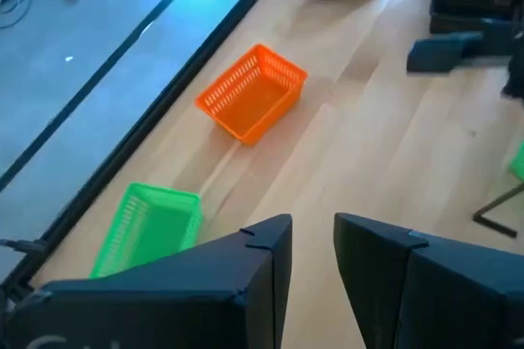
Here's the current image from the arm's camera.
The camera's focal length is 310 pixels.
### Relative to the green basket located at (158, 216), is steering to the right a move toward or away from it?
Away from.

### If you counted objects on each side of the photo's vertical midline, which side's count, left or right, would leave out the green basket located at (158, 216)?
Right.

